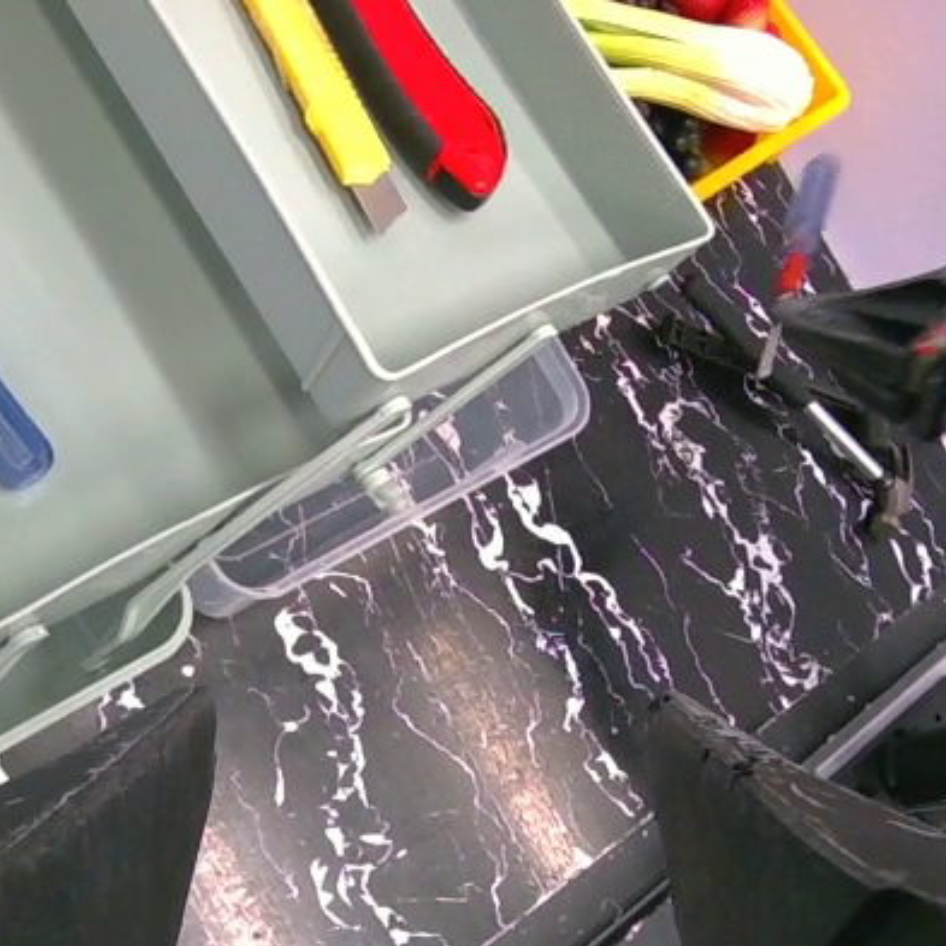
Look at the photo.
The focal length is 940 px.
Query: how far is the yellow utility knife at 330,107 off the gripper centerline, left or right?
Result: left 38 mm
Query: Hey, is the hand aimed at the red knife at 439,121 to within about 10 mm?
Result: no
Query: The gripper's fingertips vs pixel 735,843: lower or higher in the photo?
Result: higher
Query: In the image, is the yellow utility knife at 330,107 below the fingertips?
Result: no
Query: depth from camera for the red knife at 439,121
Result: about 340 mm
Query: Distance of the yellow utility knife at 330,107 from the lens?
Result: about 330 mm
